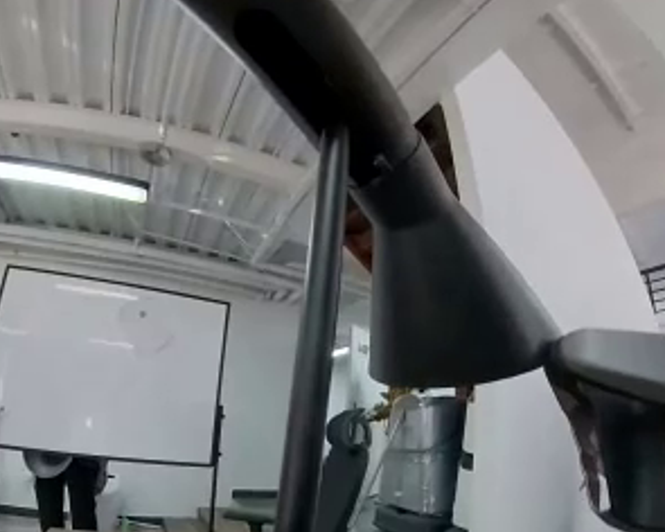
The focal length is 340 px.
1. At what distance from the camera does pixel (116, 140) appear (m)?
About 2.03 m.
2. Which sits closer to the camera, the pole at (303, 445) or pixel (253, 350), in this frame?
The pole at (303, 445).
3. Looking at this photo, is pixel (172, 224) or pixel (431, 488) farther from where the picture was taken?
Pixel (172, 224).
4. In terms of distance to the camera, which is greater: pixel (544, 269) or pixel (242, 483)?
Pixel (242, 483).
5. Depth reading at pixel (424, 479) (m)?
About 1.99 m.
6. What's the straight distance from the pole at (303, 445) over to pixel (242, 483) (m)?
About 3.53 m.
